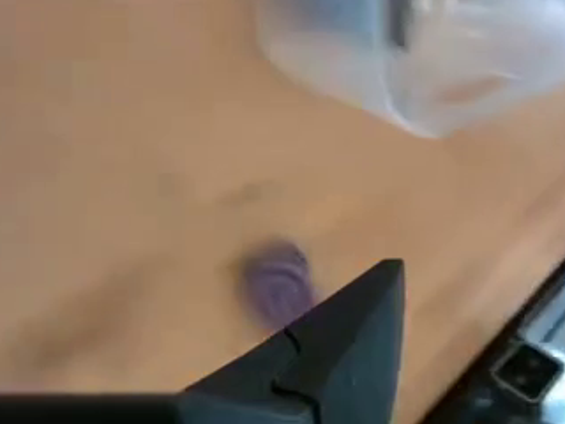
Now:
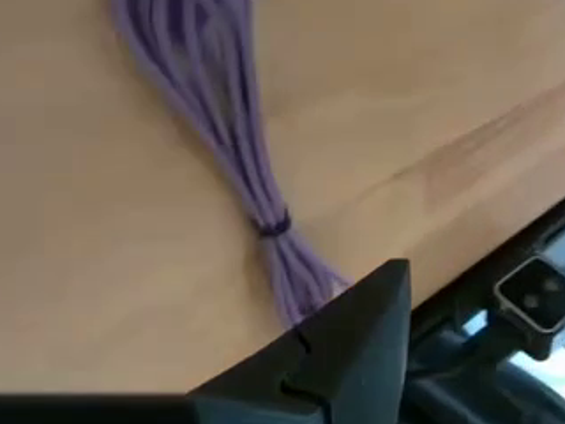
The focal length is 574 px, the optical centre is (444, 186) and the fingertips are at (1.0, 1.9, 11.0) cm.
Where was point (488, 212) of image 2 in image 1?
[479, 318]
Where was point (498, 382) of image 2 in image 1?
out of view
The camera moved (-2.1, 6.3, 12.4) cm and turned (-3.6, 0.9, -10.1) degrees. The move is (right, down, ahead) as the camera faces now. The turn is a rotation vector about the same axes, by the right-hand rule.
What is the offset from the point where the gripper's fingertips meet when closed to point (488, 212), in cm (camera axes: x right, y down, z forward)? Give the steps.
In image 1: (479, 318)
Lens distortion: small
With the camera's turn undone = (479, 318) rotated by (3.6, -0.9, 10.1) degrees = (449, 284)
Disparity in y = 284 - 212 = 72 px
Pixels from centre = 284 - 186 = 98 px
Depth = (focal length * move down - pixels from centre * move ahead) / disparity = (574 * 6.3 - 98 * 12.4) / 72 = (3616.2 - 1215.2) / 72 = 2401 / 72 = 33.3 cm
Right of the camera = (x - centre x) * depth / focal length = (488 - 444) * 33.3 / 574 = 2.6 cm
Down from the camera = (y - centre y) * depth / focal length = (212 - 186) * 33.3 / 574 = 1.5 cm
From the fingertips = (right, down, depth) - fingertips = (2.6, 1.5, 33.3) - (1.0, 1.9, 11.0) = (1.6, -0.4, 22.3) cm
Is that point where the fingertips would close? no
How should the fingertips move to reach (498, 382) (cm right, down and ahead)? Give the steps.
In image 1: out of view, so can't triangulate
Depth by eye ≈ 32.1 cm
Right of the camera = (x - centre x) * depth / focal length = (498 - 444) * 32.1 / 574 = 3.0 cm
Down from the camera = (y - centre y) * depth / focal length = (382 - 186) * 32.1 / 574 = 11.0 cm
From the fingertips = (right, down, depth) - fingertips = (3.0, 11.0, 32.1) - (1.0, 1.9, 11.0) = (2.0, 9.1, 21.1) cm
Is that point where the fingertips would close? no
